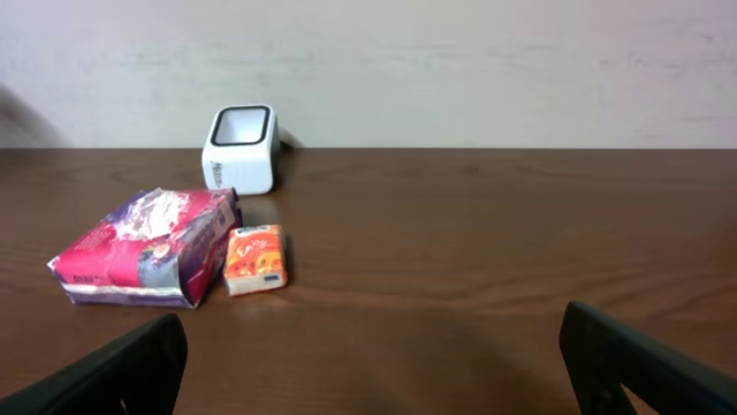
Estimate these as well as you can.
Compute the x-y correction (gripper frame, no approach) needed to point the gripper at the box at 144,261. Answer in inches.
7.0in to the left; 3.7in down
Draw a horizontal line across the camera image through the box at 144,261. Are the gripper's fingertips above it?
no
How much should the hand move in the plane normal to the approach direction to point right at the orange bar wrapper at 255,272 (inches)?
3.8in to the left; 4.5in down
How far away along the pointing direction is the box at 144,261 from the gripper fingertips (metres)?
about 0.180m
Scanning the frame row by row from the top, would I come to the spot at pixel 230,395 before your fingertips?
no
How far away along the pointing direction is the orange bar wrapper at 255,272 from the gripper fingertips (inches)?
about 7.8in
